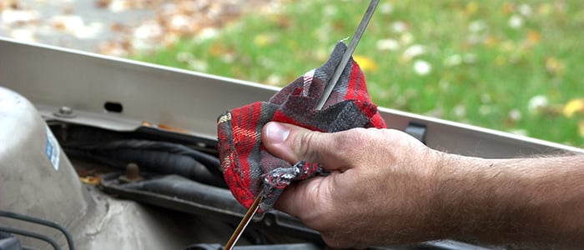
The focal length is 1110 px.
Q1. the depth at the red and gray plaid rag at (296, 112)? (Unit: centimeters) No need to be exact.
A1. roughly 107 centimeters

Q2. whether pixel (544, 170) is farther from the viewer than the blue sticker
Write 1 for yes and 0 for no.
A2. 0

Q3. Which is more close to camera, pixel (279, 157) or pixel (103, 89)?
A3. pixel (279, 157)

Q4. What's the distance between the red and gray plaid rag at (296, 112) and the blue sticker at (52, 149)? (Unit: centimeters) No need to be exact.
A4. roughly 32 centimeters

Q5. Length of the straight line joining pixel (279, 157) and pixel (544, 170)? (Unit: centimeters) No need to be exact.
A5. roughly 25 centimeters

Q6. How far away does pixel (64, 73) sit from the point where this was shot? (Unit: centimeters) No need to be exact.
A6. roughly 142 centimeters

Q7. Kindly provide the distance between pixel (103, 89) and pixel (64, 73). (Unit: centimeters) No need to be exact.
A7. roughly 5 centimeters

